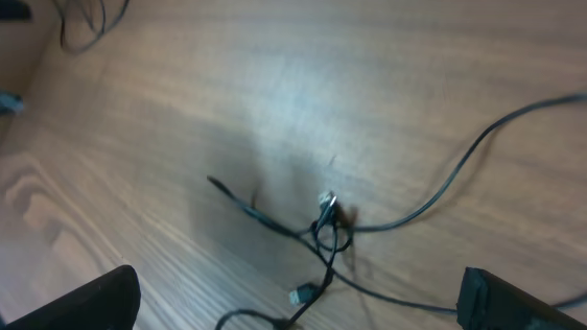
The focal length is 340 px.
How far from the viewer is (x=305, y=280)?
318 mm

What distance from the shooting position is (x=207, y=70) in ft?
1.49

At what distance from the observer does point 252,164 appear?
379 millimetres

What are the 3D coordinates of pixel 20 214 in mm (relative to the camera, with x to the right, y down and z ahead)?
(-480, 87, 606)

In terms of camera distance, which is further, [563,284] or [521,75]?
[521,75]

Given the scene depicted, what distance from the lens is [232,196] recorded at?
38.2 cm

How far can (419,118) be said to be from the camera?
0.30 metres

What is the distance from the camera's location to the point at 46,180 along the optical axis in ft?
1.94

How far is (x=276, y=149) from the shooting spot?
36.8 centimetres

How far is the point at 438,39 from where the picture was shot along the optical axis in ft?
1.01

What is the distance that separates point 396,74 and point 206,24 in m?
0.29

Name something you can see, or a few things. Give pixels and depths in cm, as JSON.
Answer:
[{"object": "silver-tipped plug", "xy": [326, 199], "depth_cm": 32.6}]

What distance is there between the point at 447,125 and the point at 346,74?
0.12m

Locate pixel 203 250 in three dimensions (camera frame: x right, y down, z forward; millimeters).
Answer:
(-101, 96, 386)

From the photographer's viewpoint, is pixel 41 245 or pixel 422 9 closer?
pixel 422 9

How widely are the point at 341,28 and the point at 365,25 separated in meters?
0.03

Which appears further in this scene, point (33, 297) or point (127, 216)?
point (33, 297)

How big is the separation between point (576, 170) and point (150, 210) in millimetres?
443
